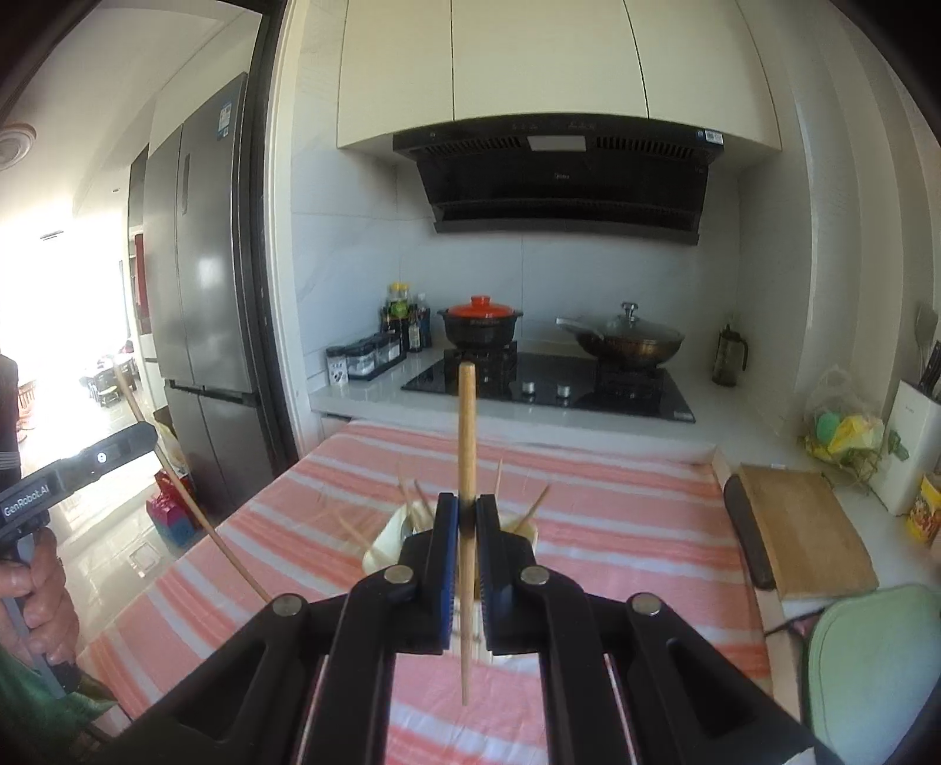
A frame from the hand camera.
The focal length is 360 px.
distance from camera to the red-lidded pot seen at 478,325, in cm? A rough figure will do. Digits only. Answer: 97
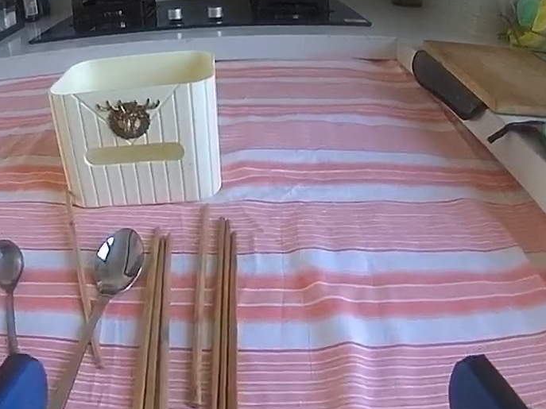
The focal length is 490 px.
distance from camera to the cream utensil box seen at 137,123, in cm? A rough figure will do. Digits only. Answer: 44
